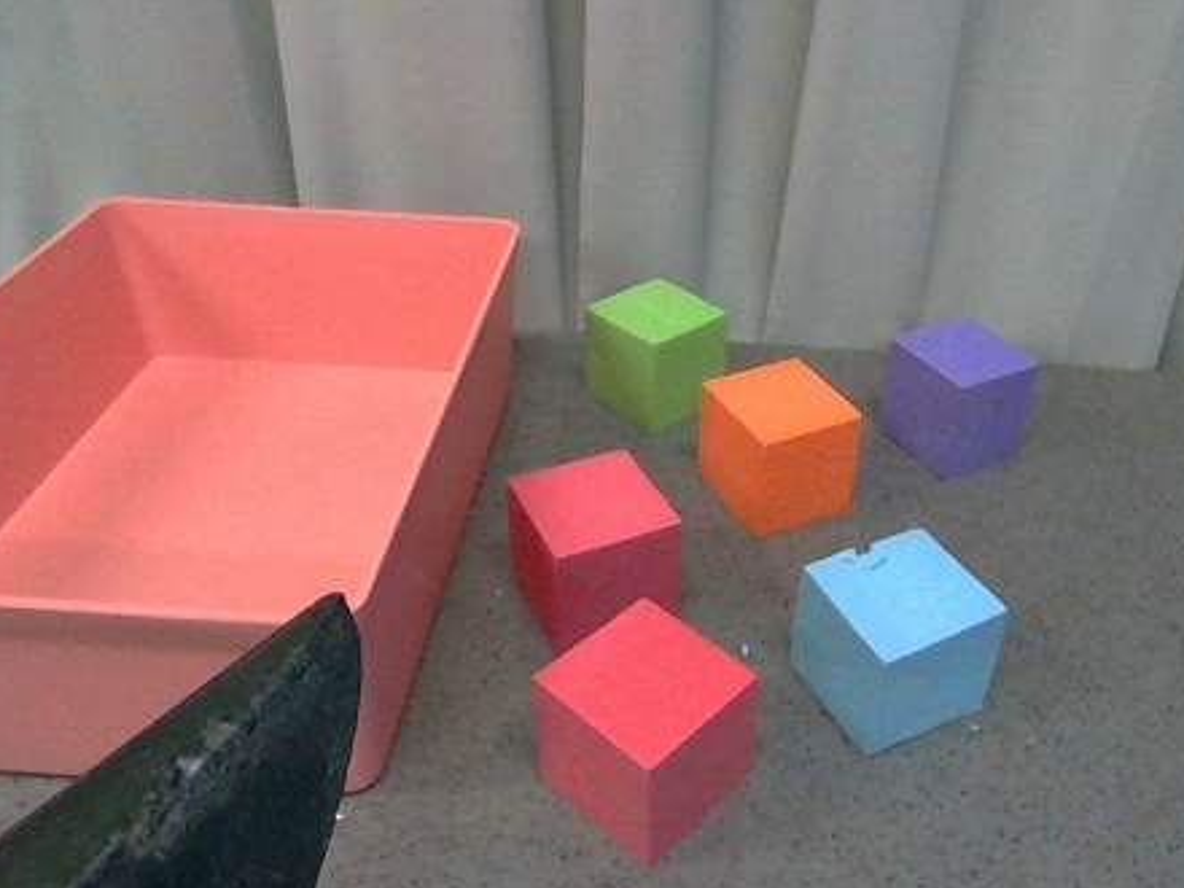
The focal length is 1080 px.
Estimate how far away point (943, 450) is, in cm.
60.0
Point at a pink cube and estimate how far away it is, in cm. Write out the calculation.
Location: (644, 709)
Endpoints: (572, 648), (720, 797)
Span in the image = √((720 - 572)² + (797 - 648)²) = 210 px
Actual span ≈ 7.9 cm
Depth = focal length × actual span / span in the image = 1080 × 7.9 / 210 = 40.6 cm
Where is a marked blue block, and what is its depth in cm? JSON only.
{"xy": [897, 628], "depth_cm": 41.8}
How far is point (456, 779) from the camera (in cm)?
41.7
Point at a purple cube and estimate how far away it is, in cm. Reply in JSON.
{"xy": [956, 391], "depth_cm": 57.5}
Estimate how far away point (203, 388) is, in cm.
63.8
